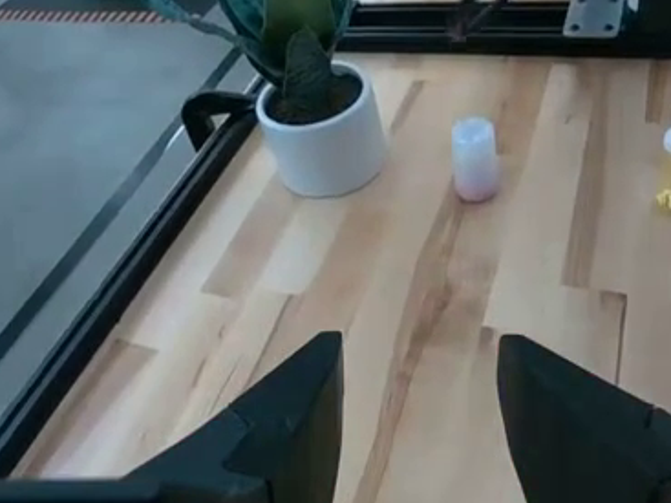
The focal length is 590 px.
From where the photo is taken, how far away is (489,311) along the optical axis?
1.291ft

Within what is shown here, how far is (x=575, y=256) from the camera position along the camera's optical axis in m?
0.41

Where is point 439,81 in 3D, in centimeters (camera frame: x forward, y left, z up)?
(57.9, -10.3, 16.8)

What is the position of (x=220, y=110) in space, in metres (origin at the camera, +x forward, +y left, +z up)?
(0.593, 0.113, 0.139)

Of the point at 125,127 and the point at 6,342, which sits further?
the point at 125,127

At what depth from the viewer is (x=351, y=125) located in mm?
465

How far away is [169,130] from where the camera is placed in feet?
7.11

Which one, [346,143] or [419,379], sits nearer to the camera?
[419,379]

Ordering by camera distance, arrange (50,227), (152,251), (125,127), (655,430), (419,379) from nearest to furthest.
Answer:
(655,430), (419,379), (152,251), (50,227), (125,127)

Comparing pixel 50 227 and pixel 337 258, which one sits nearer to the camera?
pixel 337 258

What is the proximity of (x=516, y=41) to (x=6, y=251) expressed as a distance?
5.984 feet

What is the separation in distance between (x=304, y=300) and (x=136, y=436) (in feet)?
0.47

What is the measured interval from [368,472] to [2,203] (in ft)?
6.95

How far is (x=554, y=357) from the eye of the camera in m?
0.09

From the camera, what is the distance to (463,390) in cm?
36.1

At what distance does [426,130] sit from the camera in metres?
0.53

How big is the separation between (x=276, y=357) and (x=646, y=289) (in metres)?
0.25

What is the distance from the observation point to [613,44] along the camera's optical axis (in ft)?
1.75

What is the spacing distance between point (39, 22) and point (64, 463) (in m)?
3.24

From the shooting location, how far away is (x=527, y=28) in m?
0.58

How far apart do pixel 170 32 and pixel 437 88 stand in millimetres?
2400

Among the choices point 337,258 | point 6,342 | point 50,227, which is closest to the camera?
point 337,258

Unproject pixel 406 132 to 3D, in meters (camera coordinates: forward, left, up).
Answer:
(0.540, -0.066, 0.109)
